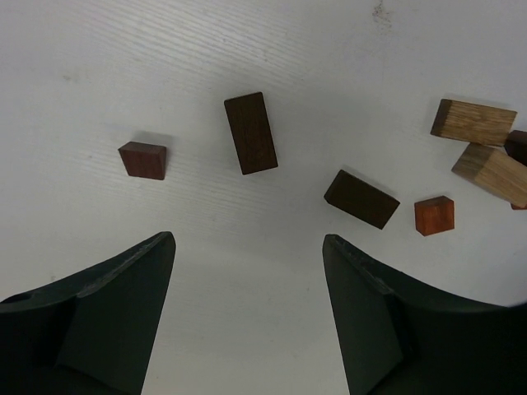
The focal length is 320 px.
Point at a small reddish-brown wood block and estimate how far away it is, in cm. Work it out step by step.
Location: (434, 213)
Edge pixels: (431, 199), (439, 232)
Size in pixels = sqrt((439 - 431)^2 + (232 - 199)^2) = 34 px
True size ≈ 3.2 cm
Depth = focal length * true size / size in pixels = 320 * 3.2 / 34 = 30.1 cm
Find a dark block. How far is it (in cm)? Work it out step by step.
Location: (245, 110)
Edge pixels: (242, 97), (261, 170)
Size in pixels = sqrt((261 - 242)^2 + (170 - 97)^2) = 75 px
True size ≈ 5.8 cm
Depth = focal length * true size / size in pixels = 320 * 5.8 / 75 = 24.7 cm
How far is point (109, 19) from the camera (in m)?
0.223
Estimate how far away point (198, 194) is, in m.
0.275
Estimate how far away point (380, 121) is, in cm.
26.5
